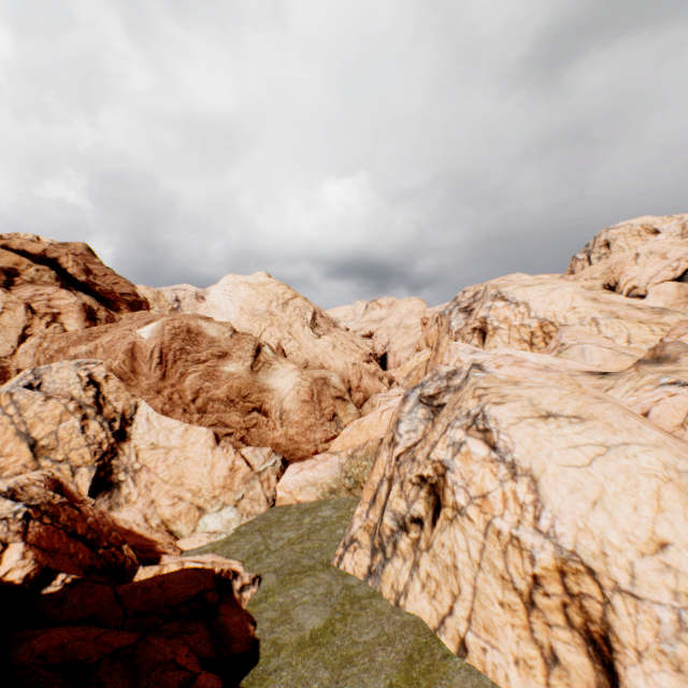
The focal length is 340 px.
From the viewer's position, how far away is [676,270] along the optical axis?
34906mm

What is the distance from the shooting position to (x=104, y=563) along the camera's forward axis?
12.8 meters

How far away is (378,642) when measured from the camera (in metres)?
9.24

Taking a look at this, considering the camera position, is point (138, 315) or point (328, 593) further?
point (138, 315)

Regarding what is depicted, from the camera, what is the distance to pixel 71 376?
71.7 feet

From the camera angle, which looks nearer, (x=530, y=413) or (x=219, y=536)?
(x=530, y=413)

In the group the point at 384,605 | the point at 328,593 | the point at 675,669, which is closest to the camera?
the point at 675,669

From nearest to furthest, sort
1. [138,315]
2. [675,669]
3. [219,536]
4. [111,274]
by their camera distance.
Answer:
[675,669] < [219,536] < [138,315] < [111,274]

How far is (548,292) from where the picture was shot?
102ft

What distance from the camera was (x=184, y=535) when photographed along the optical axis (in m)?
18.7

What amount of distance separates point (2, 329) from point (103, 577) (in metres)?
26.1

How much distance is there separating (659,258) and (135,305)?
6150 cm

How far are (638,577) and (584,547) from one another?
929mm

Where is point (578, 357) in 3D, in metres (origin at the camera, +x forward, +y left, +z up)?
(21.81, -14.89, -0.85)

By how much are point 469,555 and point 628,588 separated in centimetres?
323

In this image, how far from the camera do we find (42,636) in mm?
8703

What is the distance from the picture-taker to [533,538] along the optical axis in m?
7.85

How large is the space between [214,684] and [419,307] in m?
72.8

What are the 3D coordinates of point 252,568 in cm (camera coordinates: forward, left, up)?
(1426, 381, -929)

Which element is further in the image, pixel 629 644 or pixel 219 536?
pixel 219 536

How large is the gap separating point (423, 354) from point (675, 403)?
46.6 meters

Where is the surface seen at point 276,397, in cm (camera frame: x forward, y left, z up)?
(2634, 515, -408)

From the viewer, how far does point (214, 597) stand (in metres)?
11.3
